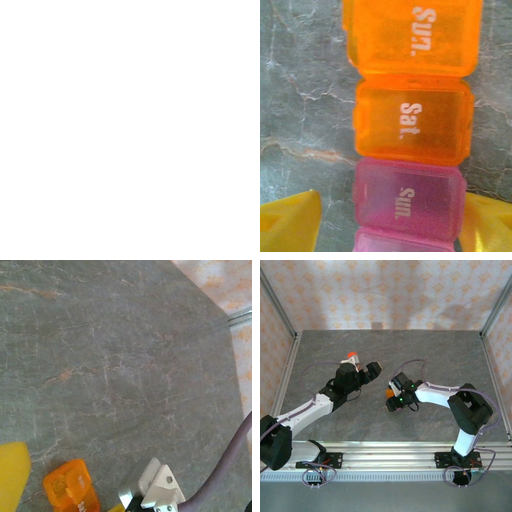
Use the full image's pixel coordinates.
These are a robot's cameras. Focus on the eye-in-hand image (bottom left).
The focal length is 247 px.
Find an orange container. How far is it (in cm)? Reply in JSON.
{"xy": [71, 487], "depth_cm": 23.2}
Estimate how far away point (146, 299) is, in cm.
46.1
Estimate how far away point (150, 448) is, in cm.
36.5
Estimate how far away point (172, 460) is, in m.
0.40
